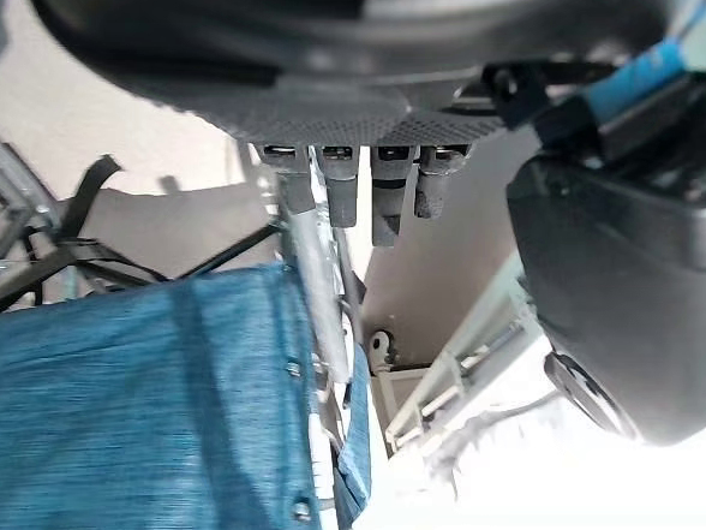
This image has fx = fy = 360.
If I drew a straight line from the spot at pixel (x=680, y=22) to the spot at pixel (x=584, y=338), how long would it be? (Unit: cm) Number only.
5.5
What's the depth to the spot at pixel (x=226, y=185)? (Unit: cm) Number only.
77.7
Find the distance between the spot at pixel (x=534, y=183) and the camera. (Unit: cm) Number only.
6.5
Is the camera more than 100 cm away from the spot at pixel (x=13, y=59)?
No
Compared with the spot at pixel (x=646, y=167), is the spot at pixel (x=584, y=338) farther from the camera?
Yes
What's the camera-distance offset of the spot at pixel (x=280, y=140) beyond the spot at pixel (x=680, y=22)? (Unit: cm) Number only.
4.0
